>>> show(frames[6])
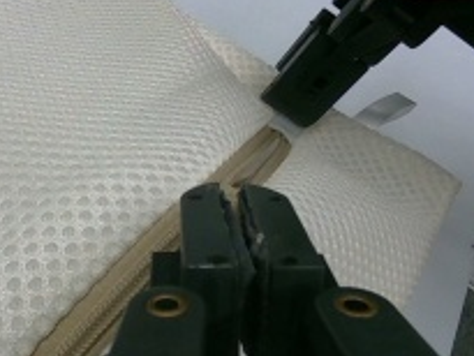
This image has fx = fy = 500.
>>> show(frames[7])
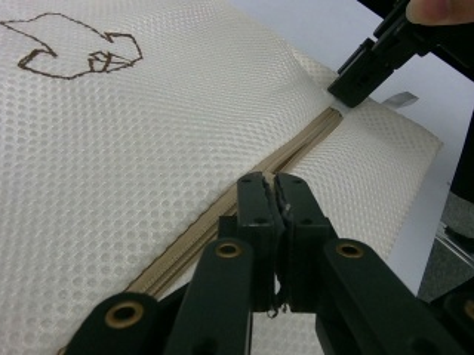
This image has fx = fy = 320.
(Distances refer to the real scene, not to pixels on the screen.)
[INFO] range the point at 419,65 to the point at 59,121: 38 centimeters
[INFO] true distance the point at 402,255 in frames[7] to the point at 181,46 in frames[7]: 21 centimeters
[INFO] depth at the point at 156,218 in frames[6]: 17 centimeters
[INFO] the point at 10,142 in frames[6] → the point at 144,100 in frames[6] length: 6 centimeters
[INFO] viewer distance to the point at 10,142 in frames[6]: 17 centimeters
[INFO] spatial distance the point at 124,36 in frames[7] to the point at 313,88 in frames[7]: 14 centimeters
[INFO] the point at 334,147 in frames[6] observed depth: 23 centimeters
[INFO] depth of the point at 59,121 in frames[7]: 17 centimeters
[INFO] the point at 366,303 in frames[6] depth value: 7 centimeters
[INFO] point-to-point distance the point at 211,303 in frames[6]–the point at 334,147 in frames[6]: 16 centimeters
